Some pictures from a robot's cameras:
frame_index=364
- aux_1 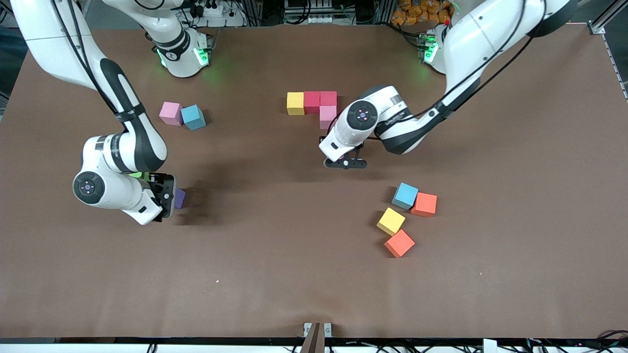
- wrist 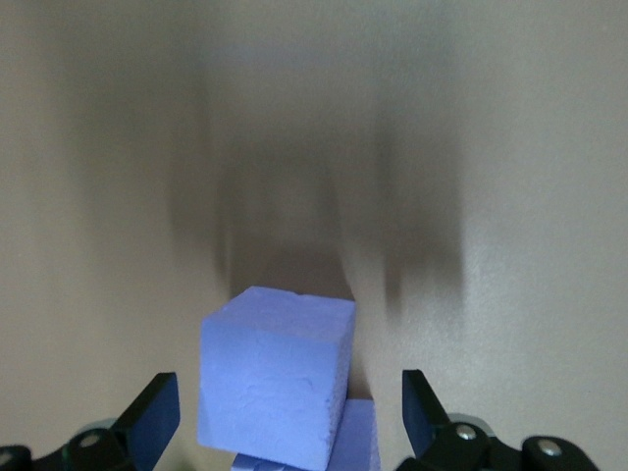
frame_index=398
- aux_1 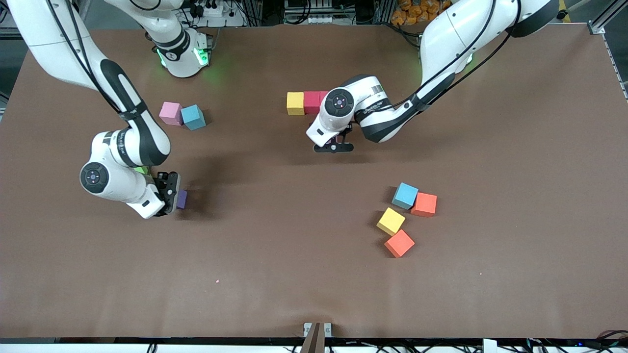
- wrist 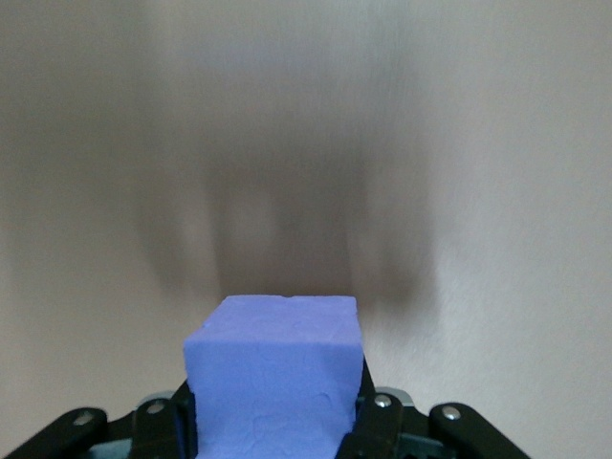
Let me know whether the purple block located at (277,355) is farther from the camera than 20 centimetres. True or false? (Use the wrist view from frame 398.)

False.

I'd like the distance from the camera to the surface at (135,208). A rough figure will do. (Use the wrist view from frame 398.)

19 centimetres.

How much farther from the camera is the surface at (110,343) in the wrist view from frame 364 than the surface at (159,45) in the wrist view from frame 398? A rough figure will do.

6 centimetres.

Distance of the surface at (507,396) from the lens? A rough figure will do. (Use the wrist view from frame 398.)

17 centimetres.

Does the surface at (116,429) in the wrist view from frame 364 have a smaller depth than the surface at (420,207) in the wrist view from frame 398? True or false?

True.

